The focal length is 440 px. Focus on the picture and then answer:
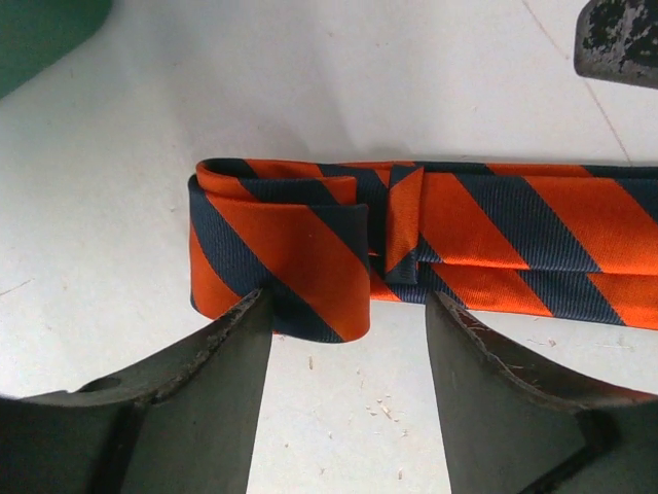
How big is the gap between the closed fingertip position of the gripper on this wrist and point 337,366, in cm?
5.7

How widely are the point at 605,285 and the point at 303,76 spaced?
0.474 ft

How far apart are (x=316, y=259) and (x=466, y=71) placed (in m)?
0.096

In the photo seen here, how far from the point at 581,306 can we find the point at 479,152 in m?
0.070

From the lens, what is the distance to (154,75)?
0.669 ft

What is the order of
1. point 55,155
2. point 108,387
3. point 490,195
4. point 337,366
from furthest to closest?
point 55,155 > point 337,366 > point 490,195 > point 108,387

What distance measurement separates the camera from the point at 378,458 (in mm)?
193

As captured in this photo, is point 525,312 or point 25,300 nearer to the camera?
point 525,312

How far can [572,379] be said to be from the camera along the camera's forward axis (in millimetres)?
74

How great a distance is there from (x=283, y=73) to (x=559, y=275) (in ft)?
0.452

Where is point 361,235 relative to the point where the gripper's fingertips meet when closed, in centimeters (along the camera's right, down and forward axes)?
(0.6, -2.2, 0.1)

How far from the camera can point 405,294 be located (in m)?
0.175

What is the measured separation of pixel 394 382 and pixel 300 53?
0.475ft

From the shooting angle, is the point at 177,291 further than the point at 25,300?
No

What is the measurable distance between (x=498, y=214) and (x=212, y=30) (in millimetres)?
144

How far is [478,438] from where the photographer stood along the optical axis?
86 millimetres

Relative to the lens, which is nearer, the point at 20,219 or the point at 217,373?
the point at 217,373

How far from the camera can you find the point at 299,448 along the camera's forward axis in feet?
0.667

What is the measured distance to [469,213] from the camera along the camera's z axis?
16.2 centimetres

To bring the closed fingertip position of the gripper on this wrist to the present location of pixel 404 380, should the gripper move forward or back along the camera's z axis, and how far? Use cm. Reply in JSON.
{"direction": "forward", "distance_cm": 3.8}

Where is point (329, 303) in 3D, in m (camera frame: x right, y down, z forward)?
(0.000, 0.019, 0.147)

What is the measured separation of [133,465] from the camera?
6.0cm

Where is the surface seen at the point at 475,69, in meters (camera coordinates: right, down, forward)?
(0.057, -0.069, 0.167)

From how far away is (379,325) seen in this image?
0.616ft

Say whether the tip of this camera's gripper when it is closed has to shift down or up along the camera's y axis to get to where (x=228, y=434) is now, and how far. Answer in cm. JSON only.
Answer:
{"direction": "down", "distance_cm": 2.4}

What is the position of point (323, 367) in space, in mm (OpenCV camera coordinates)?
(-2, 54, 196)

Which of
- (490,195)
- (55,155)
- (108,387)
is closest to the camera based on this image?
(108,387)
